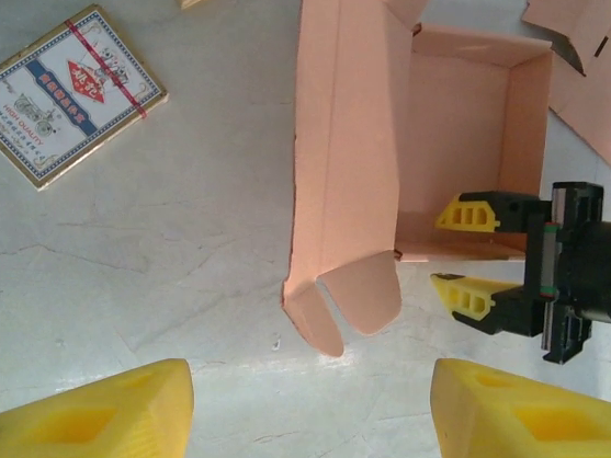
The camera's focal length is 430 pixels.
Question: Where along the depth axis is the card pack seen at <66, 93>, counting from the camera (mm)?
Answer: 227 mm

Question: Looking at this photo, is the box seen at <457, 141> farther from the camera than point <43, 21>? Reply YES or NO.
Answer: YES

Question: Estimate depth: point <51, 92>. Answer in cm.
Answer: 22.5 cm

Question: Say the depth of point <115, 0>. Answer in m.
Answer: 0.244 m

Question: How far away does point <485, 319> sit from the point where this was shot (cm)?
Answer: 26.8 cm

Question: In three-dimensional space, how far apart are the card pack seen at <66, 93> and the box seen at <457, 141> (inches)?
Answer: 10.6 in

